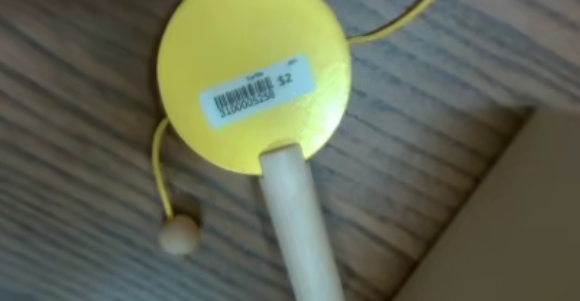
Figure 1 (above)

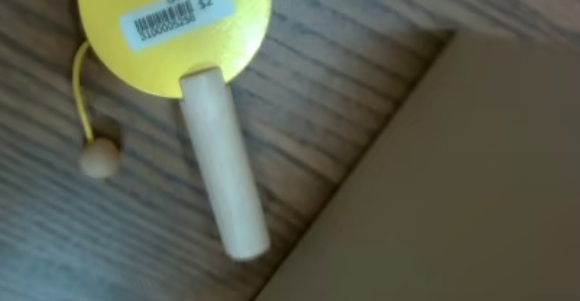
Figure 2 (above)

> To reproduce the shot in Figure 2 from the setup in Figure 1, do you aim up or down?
Down
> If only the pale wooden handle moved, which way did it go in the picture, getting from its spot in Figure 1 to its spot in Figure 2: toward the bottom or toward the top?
Toward the top
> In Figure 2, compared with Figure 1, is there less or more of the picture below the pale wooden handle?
More
